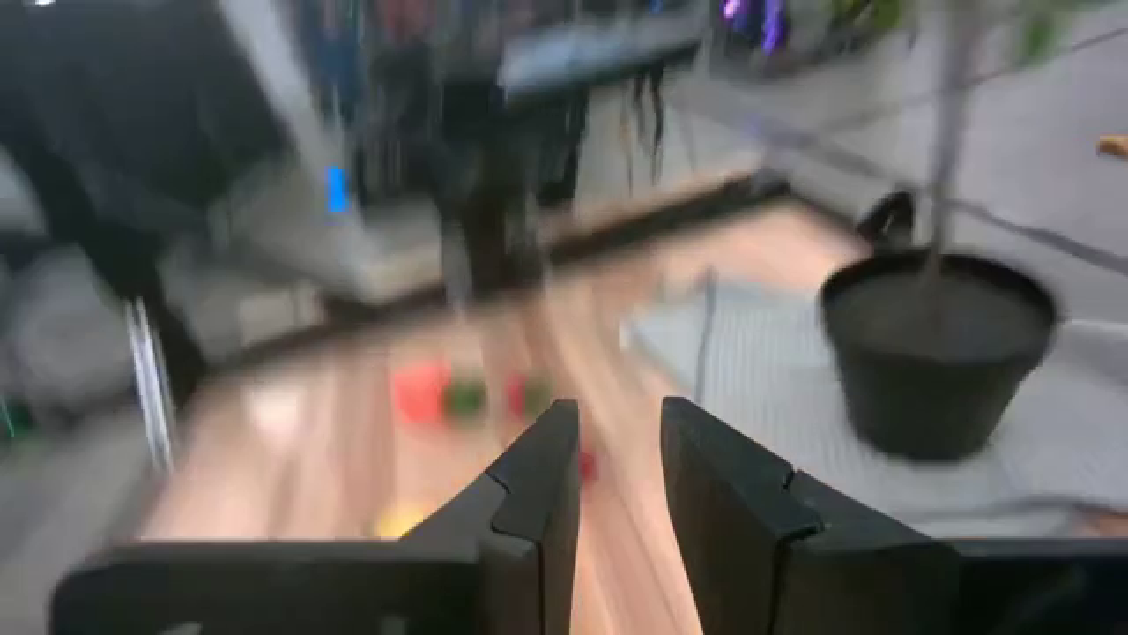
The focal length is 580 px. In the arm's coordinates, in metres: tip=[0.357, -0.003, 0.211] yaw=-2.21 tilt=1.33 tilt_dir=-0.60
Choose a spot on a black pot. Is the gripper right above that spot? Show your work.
Black pot: at (933, 353)
Where the gripper would land: below the image
Offset right in the image ≈ 0.161 m
Offset up in the image ≈ 0.154 m
Image right, in the arm's axes = (cos(yaw), sin(yaw)) = (cos(-2.21), sin(-2.21)) = (-0.597, -0.803)
Image up, in the arm's axes = (-sin(yaw), cos(yaw)) = (0.803, -0.597)
Move = offset right × image right + offset up × image up = 0.161 × (-0.597, -0.803) + 0.154 × (0.803, -0.597) = (0.028, -0.221) m
Goal = tip + move = (0.357, -0.003) + (0.028, -0.221) = (0.385, -0.224) m
Length of the move = √(0.028² + (-0.221)²) = 0.223 m
Lined up (within 0.02 m)? 0.223 ≥ 0.02, so no
